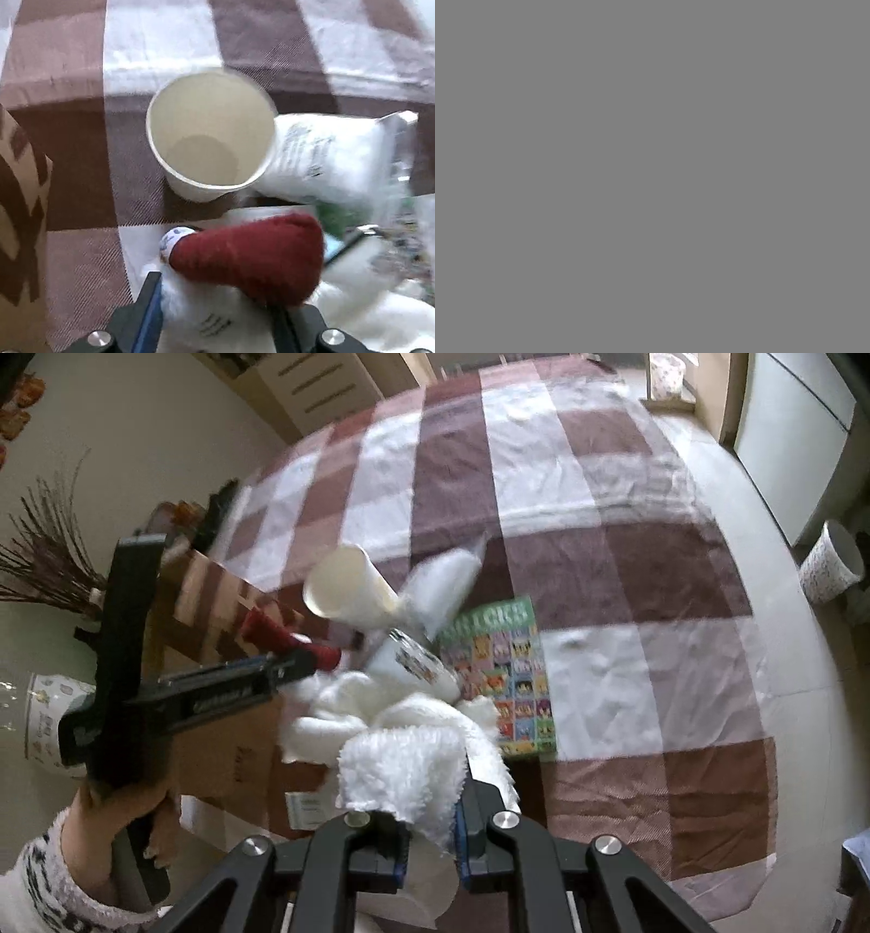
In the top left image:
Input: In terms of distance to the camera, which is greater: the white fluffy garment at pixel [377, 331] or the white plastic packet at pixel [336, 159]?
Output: My answer is the white plastic packet.
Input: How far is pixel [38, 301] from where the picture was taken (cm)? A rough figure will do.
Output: I'd say 16 centimetres.
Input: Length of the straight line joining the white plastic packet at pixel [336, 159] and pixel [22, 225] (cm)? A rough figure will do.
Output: About 19 centimetres, straight-line.
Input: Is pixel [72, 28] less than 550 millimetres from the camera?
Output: Yes.
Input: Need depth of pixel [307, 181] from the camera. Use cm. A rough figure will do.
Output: Approximately 19 centimetres.
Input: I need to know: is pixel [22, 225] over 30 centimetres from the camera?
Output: No.
